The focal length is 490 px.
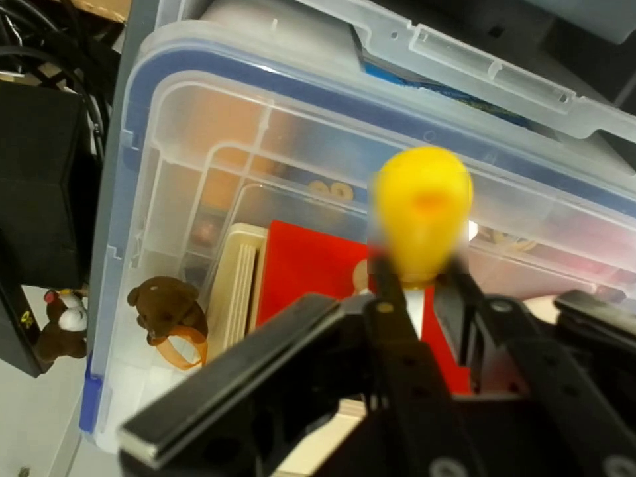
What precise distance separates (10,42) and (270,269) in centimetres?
25.6

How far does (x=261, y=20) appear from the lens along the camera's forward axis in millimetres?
272

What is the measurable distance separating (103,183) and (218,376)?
0.291 metres

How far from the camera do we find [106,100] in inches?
14.43

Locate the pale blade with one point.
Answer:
(414, 314)

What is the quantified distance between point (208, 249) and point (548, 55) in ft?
1.326

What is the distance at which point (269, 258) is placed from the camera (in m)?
0.246

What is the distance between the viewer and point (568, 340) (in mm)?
116

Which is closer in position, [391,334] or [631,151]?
[391,334]

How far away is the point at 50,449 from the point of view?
1.020 m

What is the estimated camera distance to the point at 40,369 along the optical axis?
0.537m

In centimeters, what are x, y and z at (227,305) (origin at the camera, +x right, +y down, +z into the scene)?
(-4.9, 3.6, 26.6)

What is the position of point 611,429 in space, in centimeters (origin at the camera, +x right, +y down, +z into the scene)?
(4.6, 3.0, 7.5)

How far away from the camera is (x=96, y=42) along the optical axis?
1.116 feet

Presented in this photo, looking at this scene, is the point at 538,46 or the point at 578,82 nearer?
the point at 578,82

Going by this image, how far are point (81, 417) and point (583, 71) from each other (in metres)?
0.588

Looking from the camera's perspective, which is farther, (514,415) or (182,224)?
(182,224)

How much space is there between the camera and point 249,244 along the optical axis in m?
0.283
